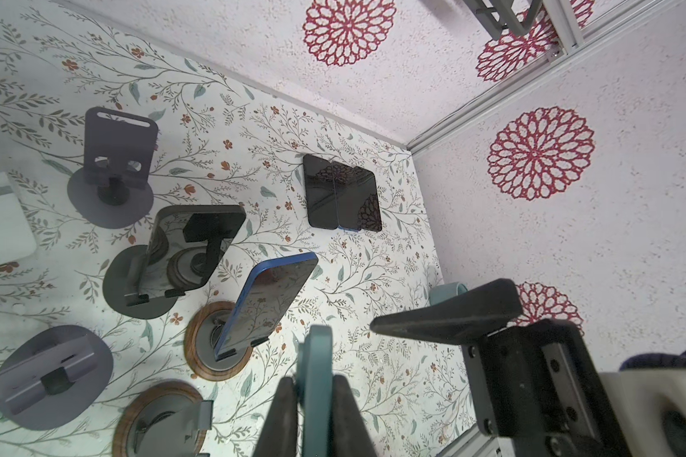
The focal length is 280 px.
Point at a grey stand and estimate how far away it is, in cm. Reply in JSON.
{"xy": [157, 308], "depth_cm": 33.4}
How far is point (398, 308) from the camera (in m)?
0.61
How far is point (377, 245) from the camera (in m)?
0.62
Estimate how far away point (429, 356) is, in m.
0.63
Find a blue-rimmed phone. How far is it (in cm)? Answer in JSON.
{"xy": [279, 276], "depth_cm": 24.5}
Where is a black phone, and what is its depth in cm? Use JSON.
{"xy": [318, 170], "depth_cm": 56.4}
